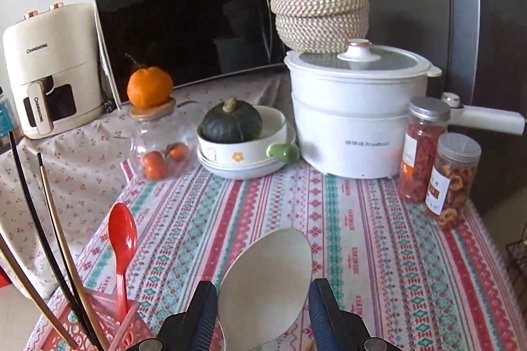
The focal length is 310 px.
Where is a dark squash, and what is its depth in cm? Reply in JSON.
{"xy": [238, 133], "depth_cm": 47.4}
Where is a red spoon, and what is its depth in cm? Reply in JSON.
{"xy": [121, 233], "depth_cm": 21.3}
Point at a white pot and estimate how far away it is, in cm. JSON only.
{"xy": [357, 112], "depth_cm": 39.3}
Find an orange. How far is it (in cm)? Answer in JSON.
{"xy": [150, 89], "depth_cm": 46.6}
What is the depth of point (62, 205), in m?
0.659
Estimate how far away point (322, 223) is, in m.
0.411
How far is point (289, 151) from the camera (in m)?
0.442
